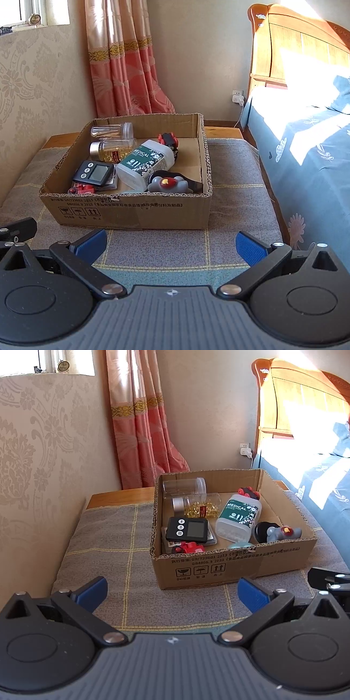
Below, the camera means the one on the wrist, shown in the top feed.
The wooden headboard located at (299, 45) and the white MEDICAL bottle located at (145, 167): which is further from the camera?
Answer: wooden headboard
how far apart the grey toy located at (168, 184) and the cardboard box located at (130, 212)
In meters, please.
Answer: 0.066
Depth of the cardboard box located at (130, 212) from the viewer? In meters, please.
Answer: 0.262
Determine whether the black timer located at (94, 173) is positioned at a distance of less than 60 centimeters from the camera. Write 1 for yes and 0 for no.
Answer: 1
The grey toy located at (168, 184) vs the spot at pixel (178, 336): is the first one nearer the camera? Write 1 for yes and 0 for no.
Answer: 0
